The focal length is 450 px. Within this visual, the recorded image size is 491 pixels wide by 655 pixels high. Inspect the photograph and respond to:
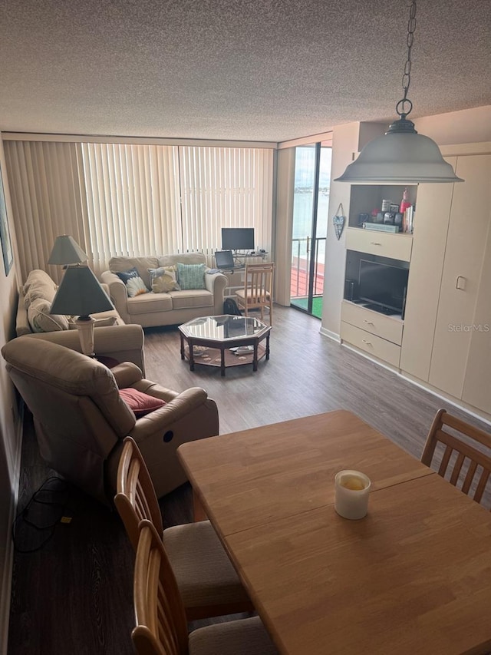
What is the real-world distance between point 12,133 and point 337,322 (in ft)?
15.1

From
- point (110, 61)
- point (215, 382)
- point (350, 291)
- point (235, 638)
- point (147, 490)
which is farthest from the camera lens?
point (350, 291)

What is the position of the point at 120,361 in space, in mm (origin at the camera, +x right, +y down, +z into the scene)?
(-1027, 278, 3723)

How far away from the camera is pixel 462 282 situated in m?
3.75

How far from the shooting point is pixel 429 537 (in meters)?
1.39

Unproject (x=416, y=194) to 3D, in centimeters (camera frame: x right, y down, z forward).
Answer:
(170, -132, 450)

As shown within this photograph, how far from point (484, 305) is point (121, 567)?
316 centimetres

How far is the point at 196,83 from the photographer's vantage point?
2967 millimetres

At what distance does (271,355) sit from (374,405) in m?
1.50

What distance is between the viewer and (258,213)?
7.22 m

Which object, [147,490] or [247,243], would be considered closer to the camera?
[147,490]

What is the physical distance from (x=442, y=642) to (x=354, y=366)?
3854 millimetres

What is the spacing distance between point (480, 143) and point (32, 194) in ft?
16.8

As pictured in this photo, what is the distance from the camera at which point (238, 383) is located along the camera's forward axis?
4395mm

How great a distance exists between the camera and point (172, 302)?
5.95m

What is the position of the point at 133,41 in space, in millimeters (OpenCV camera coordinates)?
(-524, -1342, 2119)

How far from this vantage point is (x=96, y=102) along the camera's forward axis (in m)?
3.66

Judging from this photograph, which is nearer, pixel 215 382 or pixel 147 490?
pixel 147 490

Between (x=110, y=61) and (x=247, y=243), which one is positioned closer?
(x=110, y=61)

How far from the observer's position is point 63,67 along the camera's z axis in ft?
8.44

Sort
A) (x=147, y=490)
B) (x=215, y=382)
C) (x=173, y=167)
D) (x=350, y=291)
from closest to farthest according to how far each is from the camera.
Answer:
(x=147, y=490), (x=215, y=382), (x=350, y=291), (x=173, y=167)

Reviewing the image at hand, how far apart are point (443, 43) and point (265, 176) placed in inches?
200

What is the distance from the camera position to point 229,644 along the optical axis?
136 centimetres
